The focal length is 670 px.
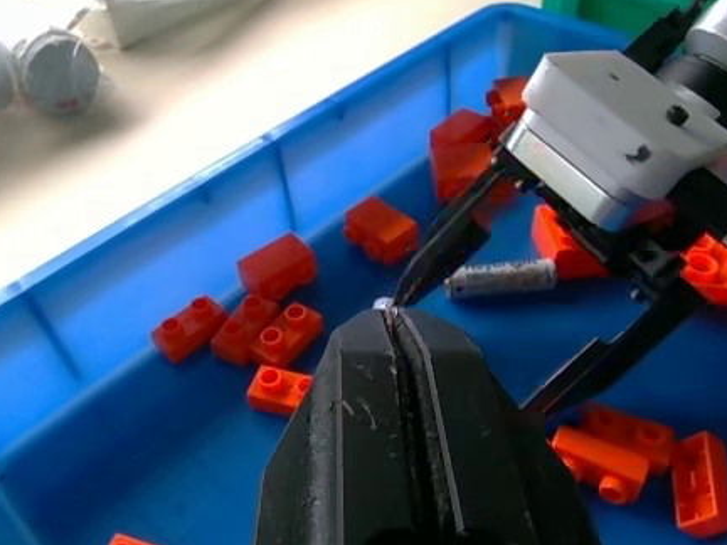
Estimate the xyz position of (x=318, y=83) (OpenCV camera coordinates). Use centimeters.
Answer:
(-3.0, -12.3, 43.1)

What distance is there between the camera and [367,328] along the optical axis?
0.281 ft

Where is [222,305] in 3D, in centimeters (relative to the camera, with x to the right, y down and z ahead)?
(-6.2, 1.4, 28.6)

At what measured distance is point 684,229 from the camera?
0.665 feet

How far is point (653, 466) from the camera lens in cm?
21.7

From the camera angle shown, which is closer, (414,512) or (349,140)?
(414,512)

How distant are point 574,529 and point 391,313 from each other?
0.122 feet

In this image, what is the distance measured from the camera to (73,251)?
23.1 cm

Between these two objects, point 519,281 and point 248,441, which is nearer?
point 248,441

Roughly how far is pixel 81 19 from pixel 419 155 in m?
0.28

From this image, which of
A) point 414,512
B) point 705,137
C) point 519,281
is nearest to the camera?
point 414,512

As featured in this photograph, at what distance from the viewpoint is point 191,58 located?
1.550 ft

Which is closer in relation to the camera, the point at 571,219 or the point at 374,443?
the point at 374,443

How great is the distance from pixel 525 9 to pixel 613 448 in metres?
0.25

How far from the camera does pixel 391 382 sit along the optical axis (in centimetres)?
7.4

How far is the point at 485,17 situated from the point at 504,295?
161 millimetres

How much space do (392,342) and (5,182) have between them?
37.1cm

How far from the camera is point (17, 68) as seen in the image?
387 mm

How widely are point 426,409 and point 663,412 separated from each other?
0.20 metres

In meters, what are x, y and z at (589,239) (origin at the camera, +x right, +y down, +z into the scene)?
(0.070, -0.010, 0.209)

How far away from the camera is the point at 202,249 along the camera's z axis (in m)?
0.27

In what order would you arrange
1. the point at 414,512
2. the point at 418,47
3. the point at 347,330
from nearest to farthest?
the point at 414,512 < the point at 347,330 < the point at 418,47

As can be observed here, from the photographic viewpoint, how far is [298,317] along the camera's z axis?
26.6cm
